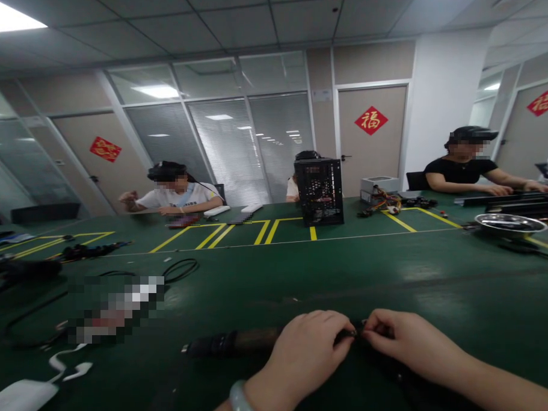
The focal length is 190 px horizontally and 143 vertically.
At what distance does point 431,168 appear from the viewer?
1129 millimetres

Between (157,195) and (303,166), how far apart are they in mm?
1259

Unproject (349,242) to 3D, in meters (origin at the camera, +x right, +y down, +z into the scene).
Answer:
(0.263, 0.170, 0.606)

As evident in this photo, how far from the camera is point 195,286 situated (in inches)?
20.78

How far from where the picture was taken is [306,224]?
790mm

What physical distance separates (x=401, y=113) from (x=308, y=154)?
2.138 metres

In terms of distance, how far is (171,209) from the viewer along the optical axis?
1.299 m

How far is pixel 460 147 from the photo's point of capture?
1029mm

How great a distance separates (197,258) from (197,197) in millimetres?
977

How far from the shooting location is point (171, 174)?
4.594 feet

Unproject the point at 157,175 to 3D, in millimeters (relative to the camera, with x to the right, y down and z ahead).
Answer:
(-741, -258, 1374)

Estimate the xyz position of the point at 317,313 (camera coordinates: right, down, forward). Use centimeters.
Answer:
(7.1, 23.3, 28.8)

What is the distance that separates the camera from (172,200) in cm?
152.4

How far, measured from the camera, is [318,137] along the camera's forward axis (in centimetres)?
255.1

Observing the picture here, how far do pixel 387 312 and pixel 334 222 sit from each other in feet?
1.733

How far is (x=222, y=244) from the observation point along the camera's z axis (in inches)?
29.83

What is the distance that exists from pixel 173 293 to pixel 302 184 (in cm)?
57.9
